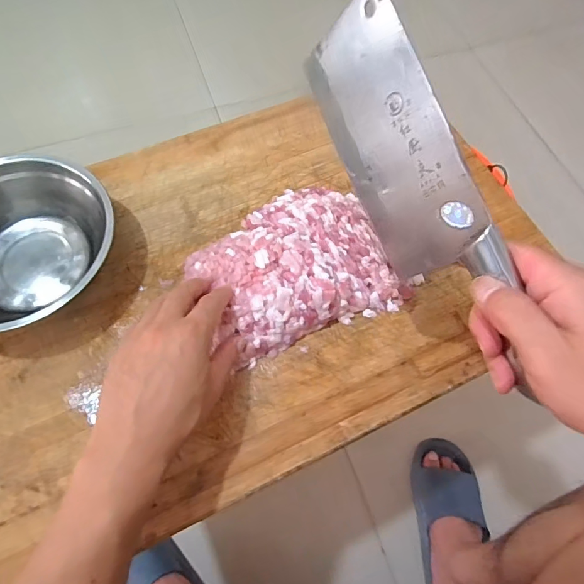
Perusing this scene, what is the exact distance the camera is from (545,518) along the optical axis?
17.37 inches

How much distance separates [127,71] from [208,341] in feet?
3.592

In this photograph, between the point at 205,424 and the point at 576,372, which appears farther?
the point at 205,424

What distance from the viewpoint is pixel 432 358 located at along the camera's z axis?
410 millimetres

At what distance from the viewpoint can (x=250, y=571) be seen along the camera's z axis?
727mm

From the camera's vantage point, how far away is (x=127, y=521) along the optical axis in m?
0.269

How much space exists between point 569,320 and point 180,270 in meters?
0.339

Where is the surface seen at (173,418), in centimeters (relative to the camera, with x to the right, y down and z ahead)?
(-8.2, 8.7, 29.8)

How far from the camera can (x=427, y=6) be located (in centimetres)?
141.4

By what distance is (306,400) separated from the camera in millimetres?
392

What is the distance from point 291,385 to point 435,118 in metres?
0.251

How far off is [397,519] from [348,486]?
0.100m

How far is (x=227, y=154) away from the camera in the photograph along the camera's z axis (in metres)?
0.507

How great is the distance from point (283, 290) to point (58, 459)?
239 millimetres

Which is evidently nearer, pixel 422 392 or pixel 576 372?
pixel 576 372

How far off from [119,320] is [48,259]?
0.350 ft

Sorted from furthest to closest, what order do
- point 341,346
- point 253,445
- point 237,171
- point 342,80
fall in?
1. point 237,171
2. point 341,346
3. point 253,445
4. point 342,80

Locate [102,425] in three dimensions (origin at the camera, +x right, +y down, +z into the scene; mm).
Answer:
(-130, 92, 298)

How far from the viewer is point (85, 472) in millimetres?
277

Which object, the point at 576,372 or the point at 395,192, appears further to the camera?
the point at 395,192

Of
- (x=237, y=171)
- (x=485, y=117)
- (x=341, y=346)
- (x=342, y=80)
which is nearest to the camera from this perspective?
(x=342, y=80)

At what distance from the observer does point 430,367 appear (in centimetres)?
40.6

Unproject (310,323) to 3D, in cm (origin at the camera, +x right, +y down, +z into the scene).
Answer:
(1.8, 2.9, 40.6)
